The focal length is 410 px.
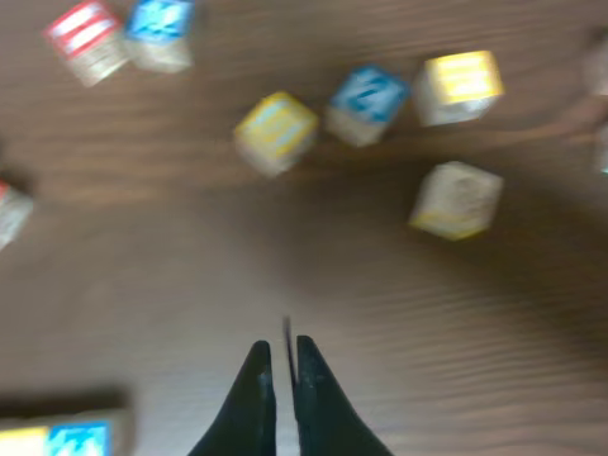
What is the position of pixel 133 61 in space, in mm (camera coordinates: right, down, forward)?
(-117, -115, 273)

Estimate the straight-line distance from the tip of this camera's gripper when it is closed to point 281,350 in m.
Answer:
0.146

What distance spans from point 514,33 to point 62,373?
36.5cm

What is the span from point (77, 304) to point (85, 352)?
2.9 centimetres

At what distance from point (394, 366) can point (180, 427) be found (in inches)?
4.91

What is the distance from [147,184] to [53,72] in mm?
109

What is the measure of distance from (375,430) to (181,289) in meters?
0.135

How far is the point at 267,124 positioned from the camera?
23.4 cm

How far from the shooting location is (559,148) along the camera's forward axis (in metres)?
0.275

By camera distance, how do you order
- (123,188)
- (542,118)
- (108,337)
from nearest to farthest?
(108,337) → (123,188) → (542,118)

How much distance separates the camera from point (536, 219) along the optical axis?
10.35 inches

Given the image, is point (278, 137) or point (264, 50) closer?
point (278, 137)

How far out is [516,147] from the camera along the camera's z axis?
10.75 inches

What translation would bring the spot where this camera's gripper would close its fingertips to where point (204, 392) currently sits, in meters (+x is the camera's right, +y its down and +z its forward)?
(-0.049, 0.058, 0.134)

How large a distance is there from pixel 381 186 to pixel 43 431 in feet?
0.753

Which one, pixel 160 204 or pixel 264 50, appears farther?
pixel 264 50

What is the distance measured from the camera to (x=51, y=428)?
0.640ft

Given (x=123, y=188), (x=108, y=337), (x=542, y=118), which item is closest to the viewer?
(x=108, y=337)

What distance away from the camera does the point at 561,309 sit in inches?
9.87

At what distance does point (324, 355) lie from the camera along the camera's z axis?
237 mm

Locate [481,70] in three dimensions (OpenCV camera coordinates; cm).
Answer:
(10.4, -9.3, 24.8)

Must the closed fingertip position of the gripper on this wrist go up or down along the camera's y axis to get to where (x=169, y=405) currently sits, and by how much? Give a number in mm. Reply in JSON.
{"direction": "down", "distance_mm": 66}

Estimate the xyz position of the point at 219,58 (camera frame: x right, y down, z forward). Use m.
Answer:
(-0.058, -0.116, 0.277)

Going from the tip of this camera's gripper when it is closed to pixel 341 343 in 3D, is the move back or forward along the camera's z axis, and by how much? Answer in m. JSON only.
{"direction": "forward", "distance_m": 0.144}

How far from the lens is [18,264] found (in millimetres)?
238

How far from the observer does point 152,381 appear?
22.8 centimetres

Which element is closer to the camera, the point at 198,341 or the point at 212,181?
the point at 198,341
